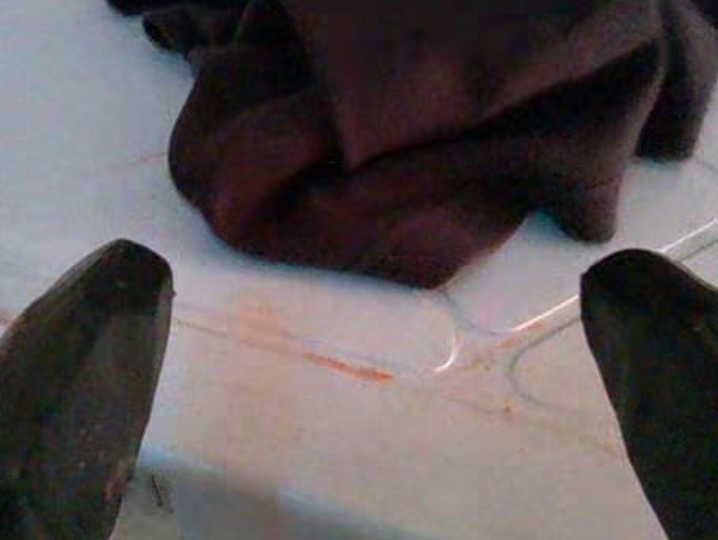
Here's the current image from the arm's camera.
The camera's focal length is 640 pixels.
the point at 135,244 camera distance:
9.8 cm
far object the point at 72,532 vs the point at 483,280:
the point at 483,280
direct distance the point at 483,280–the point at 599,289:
6.0 cm
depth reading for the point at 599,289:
9.9 cm
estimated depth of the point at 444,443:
12.7 cm
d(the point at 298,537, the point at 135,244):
6.3 cm
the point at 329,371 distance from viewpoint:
13.8 cm
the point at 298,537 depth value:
12.1 cm
